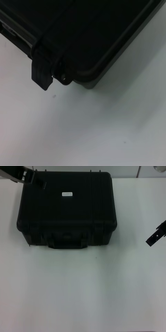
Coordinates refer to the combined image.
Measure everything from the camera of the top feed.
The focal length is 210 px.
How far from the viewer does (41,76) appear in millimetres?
229

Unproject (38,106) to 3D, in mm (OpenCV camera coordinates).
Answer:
(-68, 36, 328)

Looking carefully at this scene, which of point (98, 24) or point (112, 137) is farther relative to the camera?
point (112, 137)

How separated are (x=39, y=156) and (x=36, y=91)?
0.316 ft

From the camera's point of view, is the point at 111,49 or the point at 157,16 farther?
the point at 157,16

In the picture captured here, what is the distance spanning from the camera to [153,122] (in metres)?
0.314

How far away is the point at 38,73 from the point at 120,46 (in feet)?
0.299

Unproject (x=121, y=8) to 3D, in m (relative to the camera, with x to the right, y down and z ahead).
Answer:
(0.039, -0.076, 0.221)

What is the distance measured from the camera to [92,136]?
0.316m

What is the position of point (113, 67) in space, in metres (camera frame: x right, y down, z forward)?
(0.047, -0.023, 0.325)

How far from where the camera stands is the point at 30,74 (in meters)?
0.337

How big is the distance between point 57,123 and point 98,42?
15.5 centimetres

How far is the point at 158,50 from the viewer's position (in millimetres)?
325

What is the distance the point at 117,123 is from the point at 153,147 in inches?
2.38

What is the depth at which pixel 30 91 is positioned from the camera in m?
0.332

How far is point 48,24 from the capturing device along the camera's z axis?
0.720 ft

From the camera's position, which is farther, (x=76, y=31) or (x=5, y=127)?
(x=5, y=127)

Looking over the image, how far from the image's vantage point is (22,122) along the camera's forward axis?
32.6cm

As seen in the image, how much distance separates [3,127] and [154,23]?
0.908 ft

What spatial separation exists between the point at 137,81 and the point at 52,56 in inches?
6.18

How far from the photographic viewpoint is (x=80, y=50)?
218mm
